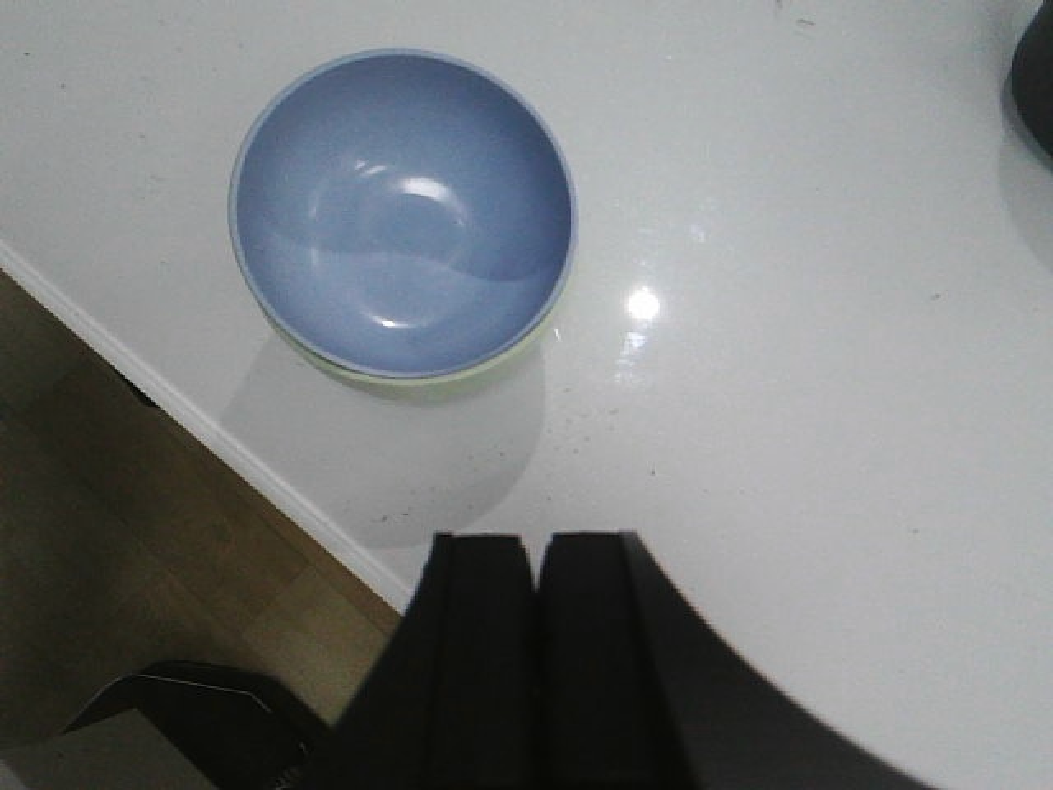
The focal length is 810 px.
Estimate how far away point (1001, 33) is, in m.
0.478
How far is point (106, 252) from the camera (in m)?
0.397
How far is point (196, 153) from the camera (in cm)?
42.5
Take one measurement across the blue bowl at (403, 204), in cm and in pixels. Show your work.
Actual span ≈ 13.4 cm
Edge pixels: (229, 216), (573, 216)
Apparent span = 573 - 229 = 344 px
